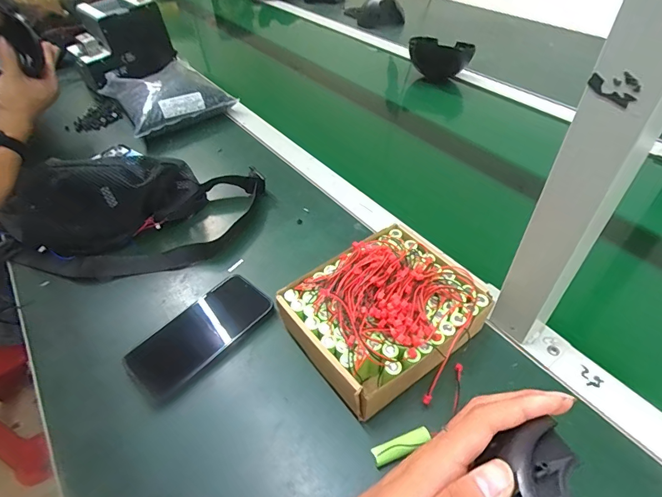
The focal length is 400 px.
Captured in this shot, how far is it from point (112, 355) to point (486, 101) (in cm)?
83.6

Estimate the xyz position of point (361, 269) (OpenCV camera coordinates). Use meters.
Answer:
(0.029, 0.020, 0.375)

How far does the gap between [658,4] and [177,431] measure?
443 mm

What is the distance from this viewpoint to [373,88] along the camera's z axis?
1.373m

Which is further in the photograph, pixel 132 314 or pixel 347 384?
pixel 132 314

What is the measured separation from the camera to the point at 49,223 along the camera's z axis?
0.505 metres

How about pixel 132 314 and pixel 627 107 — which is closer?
pixel 627 107

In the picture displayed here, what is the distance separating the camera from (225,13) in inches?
59.00

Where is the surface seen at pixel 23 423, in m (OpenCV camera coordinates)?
(-0.892, 0.506, 1.151)

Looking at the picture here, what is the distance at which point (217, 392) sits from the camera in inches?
14.81

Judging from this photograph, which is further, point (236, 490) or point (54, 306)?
point (54, 306)

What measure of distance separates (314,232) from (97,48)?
608 mm

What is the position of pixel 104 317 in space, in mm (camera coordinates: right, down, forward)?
(-248, 76, 436)

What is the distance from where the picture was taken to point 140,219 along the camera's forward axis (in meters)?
0.506

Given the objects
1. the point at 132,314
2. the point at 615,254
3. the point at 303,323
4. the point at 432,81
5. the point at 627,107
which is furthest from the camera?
the point at 432,81

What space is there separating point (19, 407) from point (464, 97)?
1.463 metres

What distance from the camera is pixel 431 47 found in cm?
80.2

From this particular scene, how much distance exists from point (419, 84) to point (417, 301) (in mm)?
643

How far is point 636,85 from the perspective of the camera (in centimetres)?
22.0

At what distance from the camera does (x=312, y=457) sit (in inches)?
13.10

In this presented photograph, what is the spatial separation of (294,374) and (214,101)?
0.534 m

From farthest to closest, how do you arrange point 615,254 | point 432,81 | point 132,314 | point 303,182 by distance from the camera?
point 432,81 → point 615,254 → point 303,182 → point 132,314

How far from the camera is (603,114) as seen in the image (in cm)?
23.9
